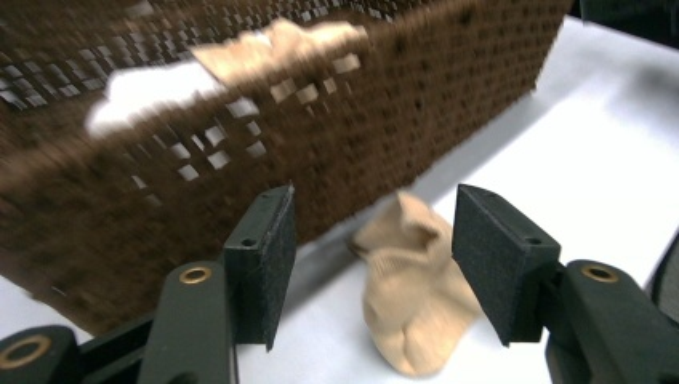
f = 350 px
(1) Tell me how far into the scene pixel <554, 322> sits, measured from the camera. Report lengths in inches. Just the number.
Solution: 2.7
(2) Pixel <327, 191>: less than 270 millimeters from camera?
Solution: yes
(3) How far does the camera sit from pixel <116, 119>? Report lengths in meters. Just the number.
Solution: 0.252
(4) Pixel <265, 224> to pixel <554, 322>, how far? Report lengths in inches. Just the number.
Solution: 2.5
